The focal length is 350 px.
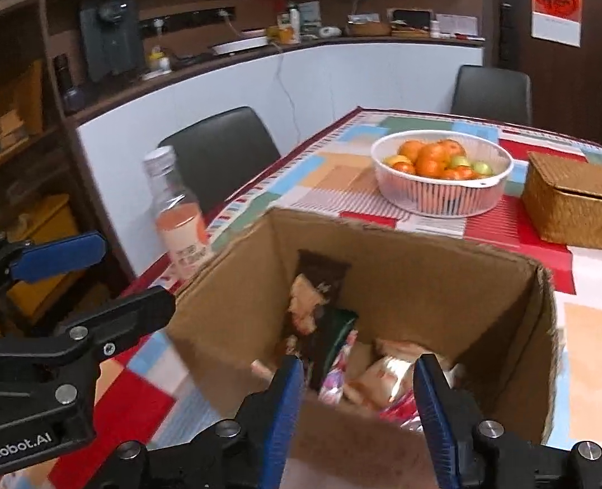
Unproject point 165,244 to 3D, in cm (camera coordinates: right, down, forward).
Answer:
(-17.9, -0.3, 43.0)

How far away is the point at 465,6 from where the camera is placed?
1.53 m

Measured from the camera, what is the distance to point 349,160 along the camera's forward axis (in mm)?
758

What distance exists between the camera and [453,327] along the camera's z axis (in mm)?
265

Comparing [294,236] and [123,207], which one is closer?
[294,236]

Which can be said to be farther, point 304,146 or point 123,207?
point 123,207

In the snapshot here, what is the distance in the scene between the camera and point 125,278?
114.3 cm

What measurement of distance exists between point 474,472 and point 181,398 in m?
0.33

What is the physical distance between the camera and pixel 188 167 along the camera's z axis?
871 mm

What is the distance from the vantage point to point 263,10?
1.86 meters

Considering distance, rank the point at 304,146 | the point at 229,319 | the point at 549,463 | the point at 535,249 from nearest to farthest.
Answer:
the point at 549,463 < the point at 229,319 < the point at 535,249 < the point at 304,146

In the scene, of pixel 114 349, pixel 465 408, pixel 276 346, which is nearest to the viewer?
pixel 465 408

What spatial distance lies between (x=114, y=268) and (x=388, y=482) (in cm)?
119.8

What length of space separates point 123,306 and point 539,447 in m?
0.14

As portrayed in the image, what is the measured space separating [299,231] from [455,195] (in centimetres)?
30.2

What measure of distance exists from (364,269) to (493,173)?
16.80 inches

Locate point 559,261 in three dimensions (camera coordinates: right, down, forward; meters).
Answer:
(0.358, 0.018, 0.385)

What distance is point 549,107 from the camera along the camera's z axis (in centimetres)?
173.4

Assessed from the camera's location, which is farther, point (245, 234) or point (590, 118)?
point (590, 118)

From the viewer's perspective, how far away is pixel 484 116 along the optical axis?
1.37 m

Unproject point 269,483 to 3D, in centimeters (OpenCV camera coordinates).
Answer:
(-1.0, 5.7, 6.9)

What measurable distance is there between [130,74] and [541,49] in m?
2.30

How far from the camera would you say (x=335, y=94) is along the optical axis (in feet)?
6.57
